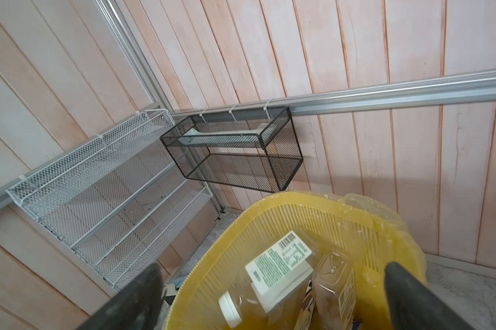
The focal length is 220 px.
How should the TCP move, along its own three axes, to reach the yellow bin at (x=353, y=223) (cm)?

10.9 right, 12.8 down, 15.8 forward

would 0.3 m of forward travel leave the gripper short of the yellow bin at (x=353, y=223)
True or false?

false

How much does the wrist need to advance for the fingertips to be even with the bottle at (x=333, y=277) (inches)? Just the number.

5.7

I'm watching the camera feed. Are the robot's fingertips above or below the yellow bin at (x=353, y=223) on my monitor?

below

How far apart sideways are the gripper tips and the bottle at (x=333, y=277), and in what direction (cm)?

9.0 right

